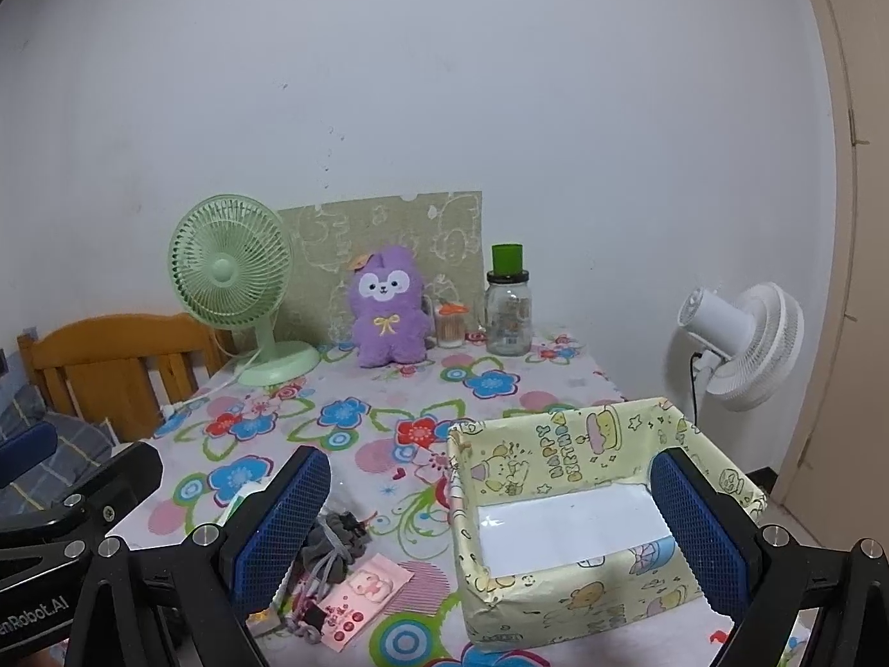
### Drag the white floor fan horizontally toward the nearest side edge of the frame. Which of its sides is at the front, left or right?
Right

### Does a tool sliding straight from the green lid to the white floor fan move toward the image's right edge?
Yes

